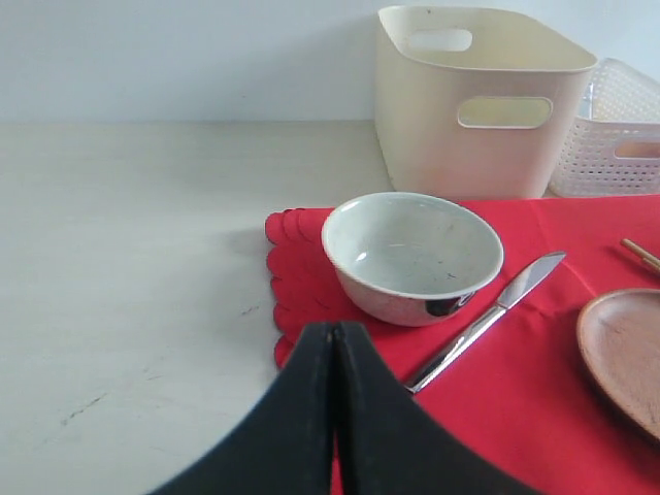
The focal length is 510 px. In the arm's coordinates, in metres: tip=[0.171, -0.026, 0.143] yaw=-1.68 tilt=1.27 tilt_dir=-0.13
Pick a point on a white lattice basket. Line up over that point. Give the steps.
White lattice basket: pixel (619, 135)
Spot straight below the gripper: below the image
Error right in the image ≈ 0.268 m
Error up in the image ≈ 0.342 m
Image right, in the arm's axes = (cos(yaw), sin(yaw)) = (cos(-1.68), sin(-1.68)) = (-0.109, -0.994)
Image up, in the arm's axes = (-sin(yaw), cos(yaw)) = (0.994, -0.109)
Move = error right * image right + error up * image up = 0.268 * (-0.109, -0.994) + 0.342 * (0.994, -0.109) = (0.311, -0.304) m
New position = tip + move = (0.171, -0.026) + (0.311, -0.304) = (0.482, -0.330) m
Length of the move = sqrt(0.311^2 + (-0.304)^2) = 0.435 m
Lined up before moving (within 0.02 m)? 0.435 >= 0.02, so no
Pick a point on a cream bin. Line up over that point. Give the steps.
Cream bin: pixel (474, 97)
Spot straight below the gripper: below the image
Error right in the image ≈ 0.119 m
Error up in the image ≈ 0.308 m
Image right, in the arm's axes = (cos(yaw), sin(yaw)) = (cos(-1.68), sin(-1.68)) = (-0.109, -0.994)
Image up, in the arm's axes = (-sin(yaw), cos(yaw)) = (0.994, -0.109)
Move = error right * image right + error up * image up = 0.119 * (-0.109, -0.994) + 0.308 * (0.994, -0.109) = (0.293, -0.152) m
New position = tip + move = (0.171, -0.026) + (0.293, -0.152) = (0.464, -0.178) m
Length of the move = sqrt(0.293^2 + (-0.152)^2) = 0.330 m
Lined up before moving (within 0.02 m)? 0.330 >= 0.02, so no
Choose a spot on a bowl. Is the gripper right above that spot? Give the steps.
Bowl: pixel (414, 253)
Spot straight below the gripper: below the image
Error right in the image ≈ 0.077 m
Error up in the image ≈ 0.232 m
Image right, in the arm's axes = (cos(yaw), sin(yaw)) = (cos(-1.68), sin(-1.68)) = (-0.109, -0.994)
Image up, in the arm's axes = (-sin(yaw), cos(yaw)) = (0.994, -0.109)
Move = error right * image right + error up * image up = 0.077 * (-0.109, -0.994) + 0.232 * (0.994, -0.109) = (0.222, -0.102) m
New position = tip + move = (0.171, -0.026) + (0.222, -0.102) = (0.393, -0.128) m
Length of the move = sqrt(0.222^2 + (-0.102)^2) = 0.244 m
Lined up (within 0.02 m)? 0.244 >= 0.02, so no
